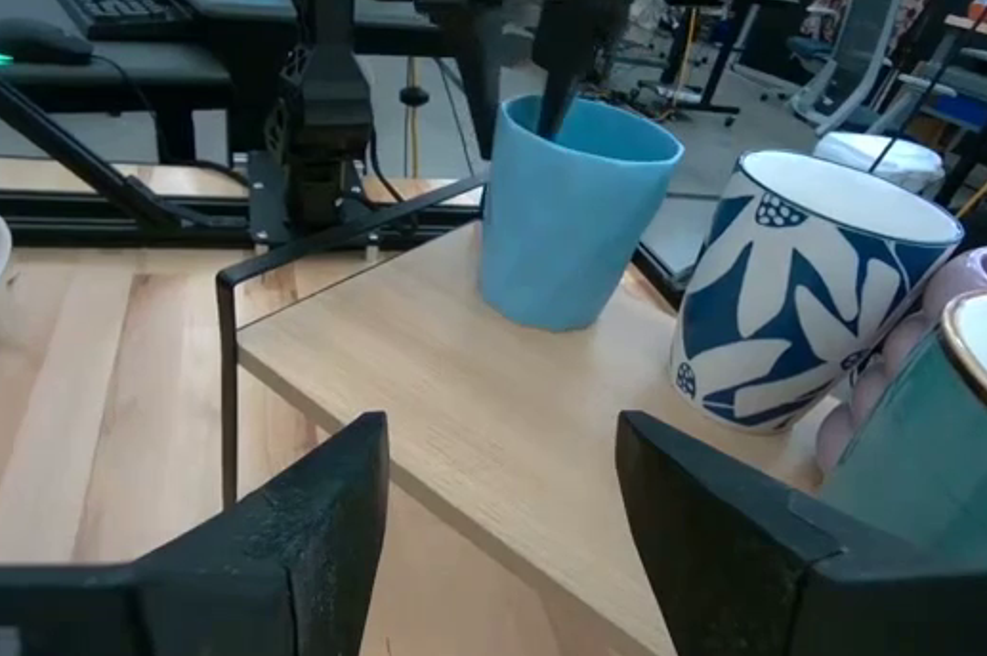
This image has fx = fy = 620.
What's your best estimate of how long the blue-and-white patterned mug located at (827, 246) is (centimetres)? Roughly 12.1 centimetres.
